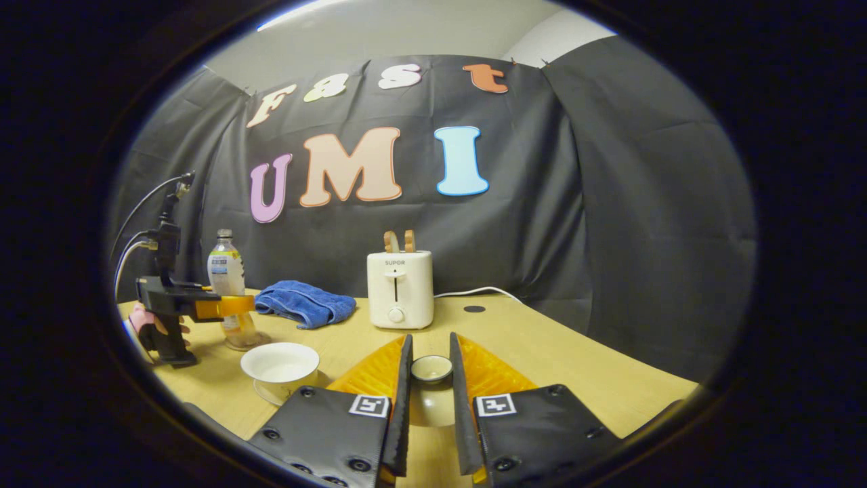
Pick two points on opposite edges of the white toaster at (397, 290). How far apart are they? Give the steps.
True size ≈ 13.5 cm
Edge pixels: (367, 291), (432, 289)
Size in pixels = √((432 - 367)² + (291 - 289)²) = 65 px
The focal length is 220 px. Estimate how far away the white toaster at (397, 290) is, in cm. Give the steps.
Depth = focal length × true size / size in pixels = 220 × 13.5 / 65 = 45.7 cm
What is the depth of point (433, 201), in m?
0.71
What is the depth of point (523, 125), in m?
0.65
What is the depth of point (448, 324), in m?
0.46
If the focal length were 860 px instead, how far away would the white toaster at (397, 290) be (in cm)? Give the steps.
Depth = focal length × true size / size in pixels = 860 × 13.5 / 65 = 178.6 cm
